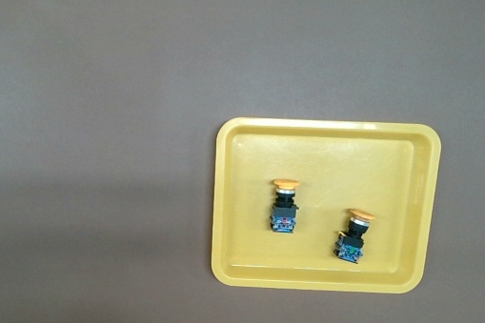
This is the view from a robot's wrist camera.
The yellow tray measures 33.6 cm across.
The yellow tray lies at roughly 57.9 cm from the camera.
